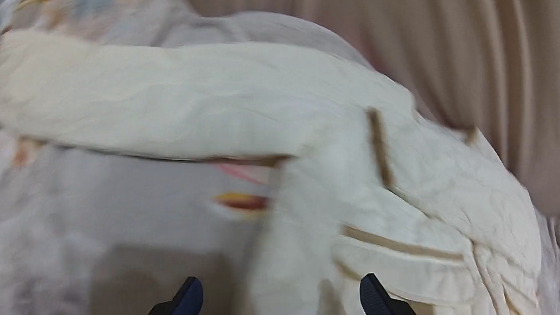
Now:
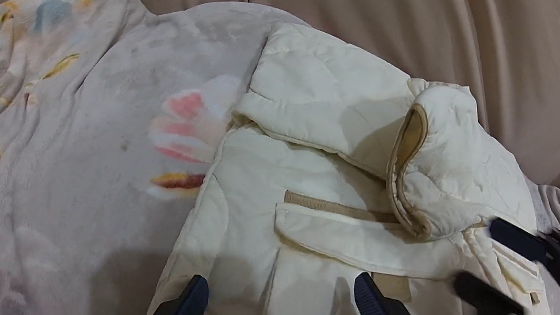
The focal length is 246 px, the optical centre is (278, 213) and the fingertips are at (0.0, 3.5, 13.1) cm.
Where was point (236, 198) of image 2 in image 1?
[299, 227]
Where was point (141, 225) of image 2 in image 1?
[207, 243]
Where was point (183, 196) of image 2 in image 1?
[247, 217]
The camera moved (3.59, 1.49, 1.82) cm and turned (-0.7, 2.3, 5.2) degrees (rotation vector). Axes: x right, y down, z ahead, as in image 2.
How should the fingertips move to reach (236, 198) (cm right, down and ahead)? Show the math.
Same point in image 1: (299, 227)
Lens distortion: small
Without the rotation = (299, 227) rotated by (0.7, -2.3, -5.2) degrees = (290, 222)
Parallax in x = 290 - 236 = 54 px
Pixels from centre = 290 - 278 = 12 px
Depth = (focal length * move right - pixels from centre * move ahead) / parallax = (246 * 3.59 - 12 * 1.82) / 54 = (883.14 - 21.84) / 54 = 861.3 / 54 = 15.9 cm
Right of the camera = (x - centre x) * depth / focal length = (236 - 278) * 15.9 / 246 = -2.7 cm
Down from the camera = (y - centre y) * depth / focal length = (198 - 213) * 15.9 / 246 = -1.0 cm
From the fingertips = (right, down, depth) - fingertips = (-2.7, -1.0, 15.9) - (0.0, 3.5, 13.1) = (-2.7, -4.5, 2.8) cm
Between the fingers? no
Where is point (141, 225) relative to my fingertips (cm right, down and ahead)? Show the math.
Same point in image 1: (207, 243)
Lens distortion: too large to triangulate
Depth ≈ 13.9 cm
Right of the camera ≈ -8.7 cm
Down from the camera ≈ 0.8 cm
From the fingertips = (right, down, depth) - fingertips = (-8.7, 0.8, 13.9) - (0.0, 3.5, 13.1) = (-8.7, -2.7, 0.8) cm
Between the fingers? no
